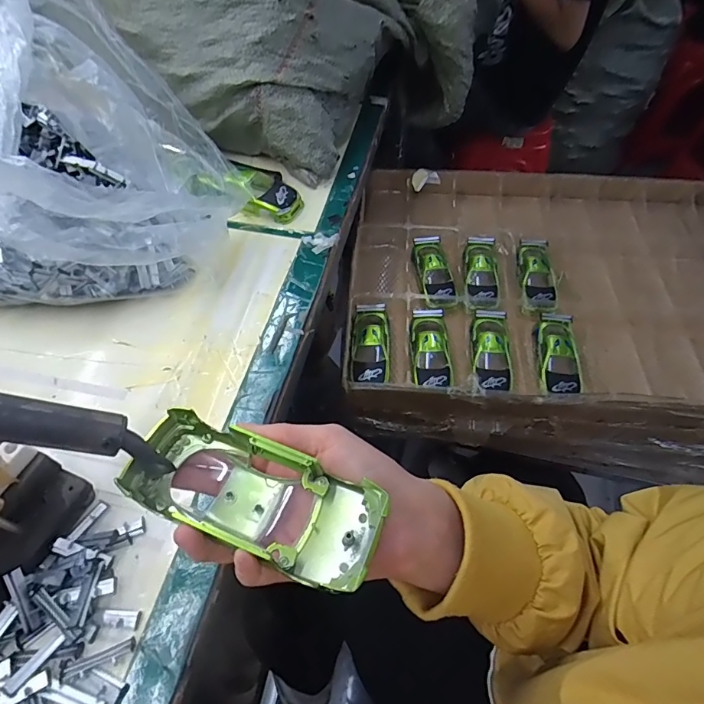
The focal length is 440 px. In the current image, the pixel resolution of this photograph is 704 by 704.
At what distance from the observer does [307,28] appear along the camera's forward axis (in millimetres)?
527

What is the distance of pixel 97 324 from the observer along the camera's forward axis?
44.5cm

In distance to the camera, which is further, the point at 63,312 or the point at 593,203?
the point at 593,203

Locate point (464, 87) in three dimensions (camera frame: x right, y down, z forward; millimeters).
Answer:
(188, -443, 745)

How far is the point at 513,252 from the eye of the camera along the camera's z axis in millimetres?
705

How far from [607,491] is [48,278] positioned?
1081 mm

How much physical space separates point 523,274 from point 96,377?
58.5 centimetres

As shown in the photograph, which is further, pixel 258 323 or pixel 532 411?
pixel 532 411

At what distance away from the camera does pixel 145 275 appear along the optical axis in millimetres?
465

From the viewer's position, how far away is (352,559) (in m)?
0.211

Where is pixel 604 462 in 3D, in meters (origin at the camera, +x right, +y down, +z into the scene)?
(0.386, 0.169, 0.679)

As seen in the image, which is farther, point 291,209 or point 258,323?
point 291,209

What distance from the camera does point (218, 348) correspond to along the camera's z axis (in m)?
0.431

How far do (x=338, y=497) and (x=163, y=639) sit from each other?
175mm

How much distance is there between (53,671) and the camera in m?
0.279

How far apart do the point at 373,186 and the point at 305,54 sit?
1.017ft

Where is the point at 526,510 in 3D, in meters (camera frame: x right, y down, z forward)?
(0.112, 0.103, 0.287)

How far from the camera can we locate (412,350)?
23.64 inches

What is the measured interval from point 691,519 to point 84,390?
46.8cm

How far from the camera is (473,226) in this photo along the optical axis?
813 mm

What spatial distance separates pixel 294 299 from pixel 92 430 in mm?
287

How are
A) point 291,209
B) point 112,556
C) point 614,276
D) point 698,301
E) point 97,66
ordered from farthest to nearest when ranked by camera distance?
point 614,276 > point 698,301 > point 291,209 > point 97,66 > point 112,556

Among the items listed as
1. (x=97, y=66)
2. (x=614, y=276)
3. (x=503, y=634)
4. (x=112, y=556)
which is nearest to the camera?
(x=503, y=634)
